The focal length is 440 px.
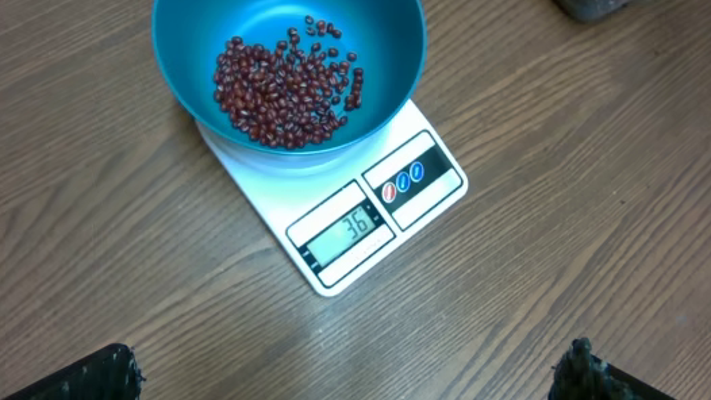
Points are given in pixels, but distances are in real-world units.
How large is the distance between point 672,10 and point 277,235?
0.46m

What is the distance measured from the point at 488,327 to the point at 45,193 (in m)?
0.35

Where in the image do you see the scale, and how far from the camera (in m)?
(439,202), 0.349 m

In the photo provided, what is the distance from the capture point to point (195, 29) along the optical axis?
30.0 centimetres

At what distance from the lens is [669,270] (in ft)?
1.25

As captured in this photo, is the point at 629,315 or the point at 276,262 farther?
the point at 629,315

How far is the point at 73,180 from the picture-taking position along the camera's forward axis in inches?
12.90

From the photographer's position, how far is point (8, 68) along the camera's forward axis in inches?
13.41

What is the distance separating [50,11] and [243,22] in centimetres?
16.8

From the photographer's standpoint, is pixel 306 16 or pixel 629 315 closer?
pixel 306 16

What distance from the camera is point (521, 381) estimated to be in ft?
1.11

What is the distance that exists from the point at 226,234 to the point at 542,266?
258mm

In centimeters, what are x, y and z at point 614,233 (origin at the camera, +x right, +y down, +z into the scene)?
(22.6, 2.9, 38.1)

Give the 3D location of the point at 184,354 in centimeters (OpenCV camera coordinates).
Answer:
(-12.3, 11.1, 31.0)

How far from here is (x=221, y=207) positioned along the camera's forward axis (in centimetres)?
33.8

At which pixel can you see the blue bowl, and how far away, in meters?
(189, 25), 0.293 meters

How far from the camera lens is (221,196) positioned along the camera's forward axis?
1.116 ft

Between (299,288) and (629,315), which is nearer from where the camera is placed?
(299,288)

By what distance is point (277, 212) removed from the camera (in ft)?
1.05
